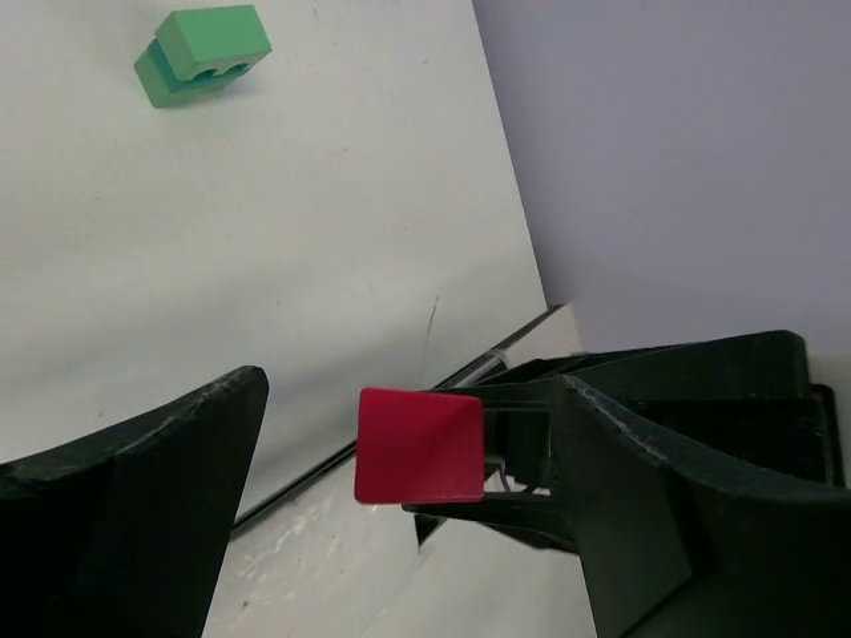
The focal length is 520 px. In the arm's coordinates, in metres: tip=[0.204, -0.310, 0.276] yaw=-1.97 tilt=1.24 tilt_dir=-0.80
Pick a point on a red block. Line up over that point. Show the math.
Red block: pixel (420, 439)
Going straight down, the gripper lands at: (97, 397)
Error right in the picture ≈ 0.004 m
Error up in the picture ≈ -0.017 m
Picture right, in the arm's axes = (cos(yaw), sin(yaw)) = (cos(-1.97), sin(-1.97)) = (-0.389, -0.921)
Picture up, in the arm's axes = (-sin(yaw), cos(yaw)) = (0.921, -0.389)
Move = error right · picture right + error up · picture up = 0.004 · (-0.389, -0.921) + (-0.017) · (0.921, -0.389) = (-0.017, 0.003) m
Goal = tip + move = (0.204, -0.310) + (-0.017, 0.003) = (0.187, -0.307) m
Distance to move = √((-0.017)² + 0.003²) = 0.017 m
Already lined up (within 0.02 m)? 0.017 < 0.02, so yes
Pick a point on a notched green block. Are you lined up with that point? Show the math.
Notched green block: pixel (217, 40)
Going straight down, the gripper lands at: (97, 397)
Error right in the picture ≈ 0.016 m
Error up in the picture ≈ 0.213 m
Picture right, in the arm's axes = (cos(yaw), sin(yaw)) = (cos(-1.97), sin(-1.97)) = (-0.389, -0.921)
Picture up, in the arm's axes = (-sin(yaw), cos(yaw)) = (0.921, -0.389)
Move = error right · picture right + error up · picture up = 0.016 · (-0.389, -0.921) + 0.213 · (0.921, -0.389) = (0.190, -0.098) m
Goal = tip + move = (0.204, -0.310) + (0.190, -0.098) = (0.394, -0.408) m
Distance to move = √(0.190² + (-0.098)²) = 0.214 m
Lined up (within 0.02 m)? 0.214 ≥ 0.02, so no
